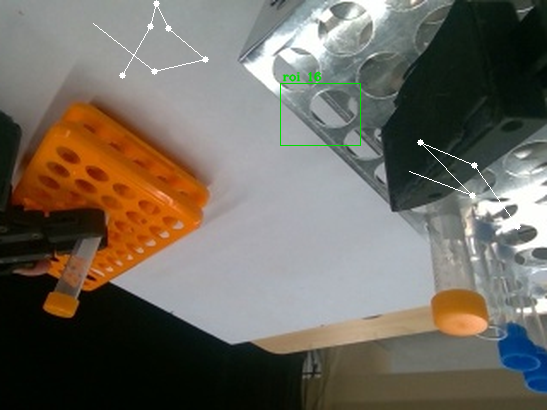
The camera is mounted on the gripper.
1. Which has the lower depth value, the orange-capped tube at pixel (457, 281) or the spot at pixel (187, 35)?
orange-capped tube at pixel (457, 281)
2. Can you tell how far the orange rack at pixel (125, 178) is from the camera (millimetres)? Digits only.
253
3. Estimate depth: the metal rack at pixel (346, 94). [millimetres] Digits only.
152
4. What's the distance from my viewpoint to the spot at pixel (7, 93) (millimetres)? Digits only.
272
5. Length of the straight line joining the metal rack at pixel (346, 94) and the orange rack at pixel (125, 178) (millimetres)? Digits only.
169
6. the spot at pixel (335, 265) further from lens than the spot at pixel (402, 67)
Yes.
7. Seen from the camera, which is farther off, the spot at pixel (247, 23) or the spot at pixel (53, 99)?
spot at pixel (53, 99)
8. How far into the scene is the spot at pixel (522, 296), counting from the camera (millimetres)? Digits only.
238
